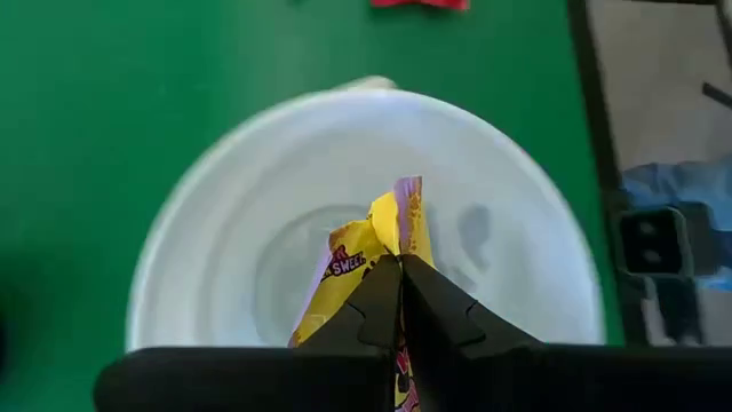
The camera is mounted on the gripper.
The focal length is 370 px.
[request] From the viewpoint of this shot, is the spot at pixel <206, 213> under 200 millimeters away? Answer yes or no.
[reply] Yes
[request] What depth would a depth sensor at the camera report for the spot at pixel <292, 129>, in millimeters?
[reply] Approx. 128 millimeters
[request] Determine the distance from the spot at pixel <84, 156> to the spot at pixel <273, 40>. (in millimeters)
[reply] Approx. 133 millimeters
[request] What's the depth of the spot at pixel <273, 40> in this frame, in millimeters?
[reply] Approx. 242 millimeters
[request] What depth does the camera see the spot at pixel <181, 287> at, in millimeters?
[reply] Approx. 124 millimeters
